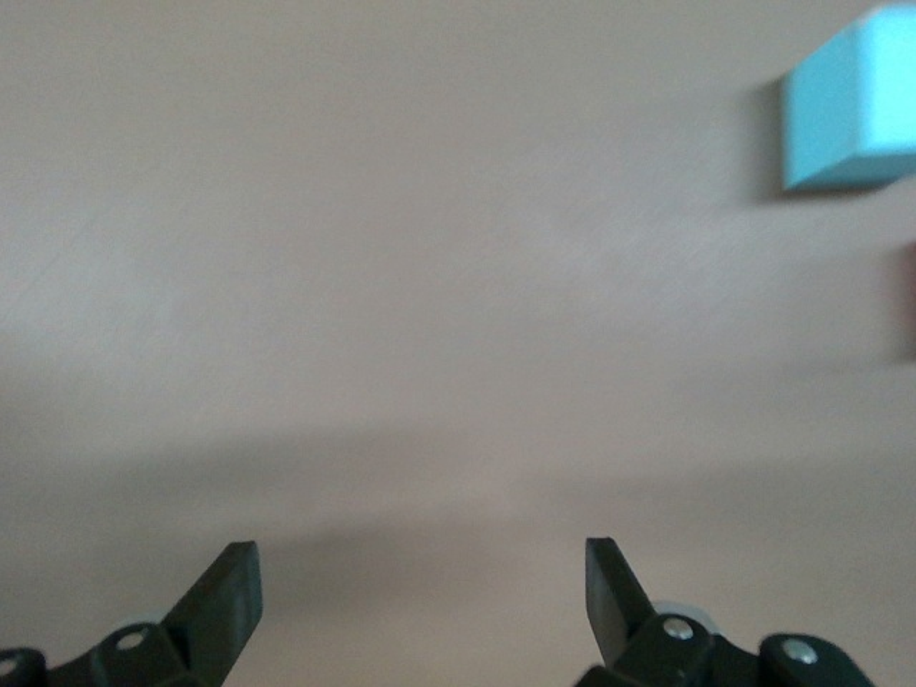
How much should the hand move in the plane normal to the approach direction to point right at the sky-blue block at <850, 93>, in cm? The alignment correction needed for the sky-blue block at <850, 93> in the gripper's frame is 19.1 centimeters to the right and 16.4 centimeters up.
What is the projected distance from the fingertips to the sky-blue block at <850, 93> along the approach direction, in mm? To be level with the sky-blue block at <850, 93>, the gripper must still advance 107 millimeters.
